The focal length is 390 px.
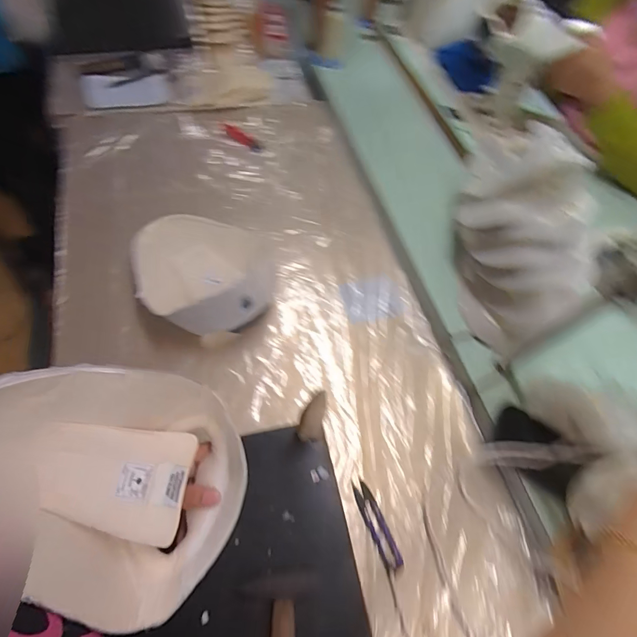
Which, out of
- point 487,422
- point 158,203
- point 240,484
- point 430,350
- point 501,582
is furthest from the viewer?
point 158,203

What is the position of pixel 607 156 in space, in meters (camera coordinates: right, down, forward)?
(0.586, -0.329, 0.790)

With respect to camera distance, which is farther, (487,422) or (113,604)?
(487,422)

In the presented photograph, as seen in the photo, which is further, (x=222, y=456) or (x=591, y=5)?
(x=591, y=5)

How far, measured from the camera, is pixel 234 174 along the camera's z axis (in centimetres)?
71.6

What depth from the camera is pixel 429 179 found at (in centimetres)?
101.9

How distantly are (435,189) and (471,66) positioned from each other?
0.285m

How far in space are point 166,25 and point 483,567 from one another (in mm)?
1325

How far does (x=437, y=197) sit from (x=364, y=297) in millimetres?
579

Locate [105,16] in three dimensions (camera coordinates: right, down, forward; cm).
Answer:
(-57.8, -81.9, 105.3)

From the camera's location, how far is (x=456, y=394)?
0.544 meters

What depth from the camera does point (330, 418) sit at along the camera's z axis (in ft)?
1.682

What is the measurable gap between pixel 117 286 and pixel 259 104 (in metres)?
0.475

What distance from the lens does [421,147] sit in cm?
95.7

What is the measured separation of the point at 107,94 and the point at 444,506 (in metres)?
0.940

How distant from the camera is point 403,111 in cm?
89.3

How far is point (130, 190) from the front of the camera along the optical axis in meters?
0.667

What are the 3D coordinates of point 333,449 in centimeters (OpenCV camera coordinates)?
(1.9, 16.6, 49.6)

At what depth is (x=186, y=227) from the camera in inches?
24.23

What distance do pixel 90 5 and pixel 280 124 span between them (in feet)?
2.483

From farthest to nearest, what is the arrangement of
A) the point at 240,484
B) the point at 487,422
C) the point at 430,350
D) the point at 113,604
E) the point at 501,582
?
the point at 430,350 > the point at 487,422 > the point at 501,582 > the point at 240,484 > the point at 113,604

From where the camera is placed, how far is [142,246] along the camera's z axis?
584mm

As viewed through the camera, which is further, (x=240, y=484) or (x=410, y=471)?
(x=410, y=471)
